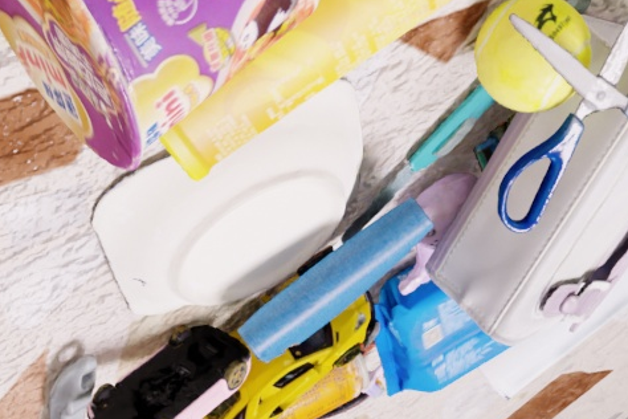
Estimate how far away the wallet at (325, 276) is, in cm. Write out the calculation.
Edges: (249, 350), (425, 212)
Real size ≈ 13.8 cm
Size in pixels = √((425 - 249)² + (350 - 212)²) = 224 px
Focal length ≈ 1220 px
Distance = focal length · real size / size in pixels = 1220 · 13.8 / 224 = 75.2 cm
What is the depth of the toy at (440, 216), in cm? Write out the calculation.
Edges: (455, 173), (400, 293)
Real size ≈ 9.1 cm
Size in pixels = √((455 - 400)² + (293 - 173)²) = 132 px
Distance = focal length · real size / size in pixels = 1220 · 9.1 / 132 = 84.1 cm
